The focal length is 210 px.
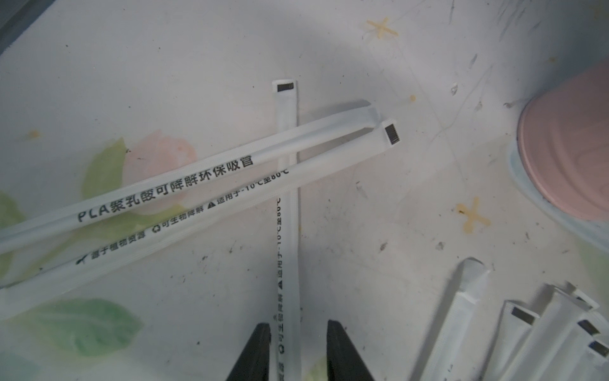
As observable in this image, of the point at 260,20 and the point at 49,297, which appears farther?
the point at 260,20

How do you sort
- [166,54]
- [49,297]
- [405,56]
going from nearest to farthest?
[49,297]
[166,54]
[405,56]

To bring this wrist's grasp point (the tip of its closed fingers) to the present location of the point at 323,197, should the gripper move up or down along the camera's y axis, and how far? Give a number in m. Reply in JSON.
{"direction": "up", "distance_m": 0.054}

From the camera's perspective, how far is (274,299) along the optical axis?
115 mm

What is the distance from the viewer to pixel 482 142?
147 mm

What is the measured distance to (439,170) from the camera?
0.457ft

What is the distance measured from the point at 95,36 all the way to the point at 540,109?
0.29 metres

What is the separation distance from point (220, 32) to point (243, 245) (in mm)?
129

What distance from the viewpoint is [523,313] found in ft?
0.42

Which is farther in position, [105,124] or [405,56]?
[405,56]

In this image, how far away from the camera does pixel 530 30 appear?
0.551 ft

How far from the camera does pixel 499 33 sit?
165mm

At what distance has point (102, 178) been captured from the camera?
11.6 cm

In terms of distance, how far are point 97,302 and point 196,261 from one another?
0.161 ft

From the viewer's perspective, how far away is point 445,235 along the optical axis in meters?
0.13

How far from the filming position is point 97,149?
4.65 inches

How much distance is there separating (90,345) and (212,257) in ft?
0.22

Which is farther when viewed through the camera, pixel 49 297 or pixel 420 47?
pixel 420 47

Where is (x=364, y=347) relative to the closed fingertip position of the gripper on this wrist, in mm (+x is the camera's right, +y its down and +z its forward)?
(37, 23, 21)

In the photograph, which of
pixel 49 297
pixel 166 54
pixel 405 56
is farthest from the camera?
pixel 405 56

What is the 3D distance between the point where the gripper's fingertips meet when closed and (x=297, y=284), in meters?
0.02

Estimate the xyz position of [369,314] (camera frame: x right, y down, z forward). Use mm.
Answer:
(40, 58, 119)

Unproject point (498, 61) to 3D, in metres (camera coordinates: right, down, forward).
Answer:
(0.151, -0.101, 0.160)

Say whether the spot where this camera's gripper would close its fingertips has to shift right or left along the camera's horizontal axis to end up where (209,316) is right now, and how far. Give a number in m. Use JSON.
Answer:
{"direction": "left", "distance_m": 0.045}

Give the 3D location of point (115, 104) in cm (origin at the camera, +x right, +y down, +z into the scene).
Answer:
(-10.5, -5.4, 12.4)

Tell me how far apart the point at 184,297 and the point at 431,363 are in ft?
0.46

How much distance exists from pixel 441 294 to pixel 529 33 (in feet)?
0.67
